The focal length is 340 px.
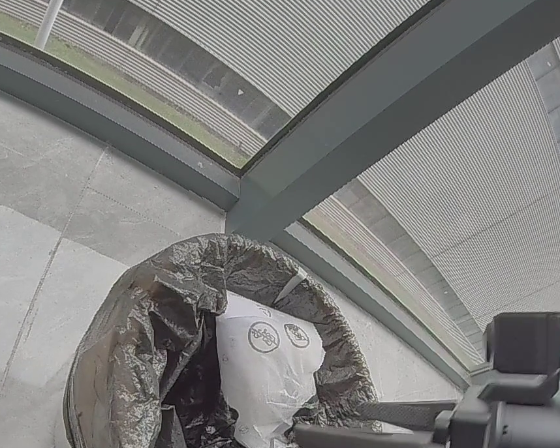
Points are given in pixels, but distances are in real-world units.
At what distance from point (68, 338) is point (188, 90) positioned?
46.8 centimetres

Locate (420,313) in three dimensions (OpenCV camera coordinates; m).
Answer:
(0.478, 0.272, 1.109)

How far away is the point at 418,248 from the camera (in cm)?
90.3

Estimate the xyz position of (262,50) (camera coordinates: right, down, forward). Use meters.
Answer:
(-0.018, -0.290, 0.567)

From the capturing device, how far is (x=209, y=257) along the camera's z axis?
0.205 metres

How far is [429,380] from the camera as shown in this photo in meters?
1.114

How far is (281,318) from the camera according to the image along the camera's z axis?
0.842 ft

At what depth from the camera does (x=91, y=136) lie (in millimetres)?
546

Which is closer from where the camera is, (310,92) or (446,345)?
(310,92)

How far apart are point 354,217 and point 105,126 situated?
56.3cm

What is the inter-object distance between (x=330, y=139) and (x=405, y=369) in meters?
0.775

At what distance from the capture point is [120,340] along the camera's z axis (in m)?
0.126

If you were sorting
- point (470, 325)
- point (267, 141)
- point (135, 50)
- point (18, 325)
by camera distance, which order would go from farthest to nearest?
1. point (470, 325)
2. point (267, 141)
3. point (135, 50)
4. point (18, 325)

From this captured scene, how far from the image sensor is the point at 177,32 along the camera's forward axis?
530 millimetres

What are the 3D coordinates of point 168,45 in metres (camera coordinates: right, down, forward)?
(-0.166, -0.306, 0.541)

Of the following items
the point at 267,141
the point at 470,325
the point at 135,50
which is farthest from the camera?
the point at 470,325

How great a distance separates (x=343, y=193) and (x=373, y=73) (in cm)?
29.2

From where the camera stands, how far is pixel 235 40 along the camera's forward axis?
55.2 cm

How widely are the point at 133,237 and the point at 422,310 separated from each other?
96.0cm

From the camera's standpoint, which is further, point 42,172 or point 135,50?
point 135,50

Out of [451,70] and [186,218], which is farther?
[186,218]

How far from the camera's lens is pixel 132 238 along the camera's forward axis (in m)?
0.486

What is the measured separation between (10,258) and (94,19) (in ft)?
1.359
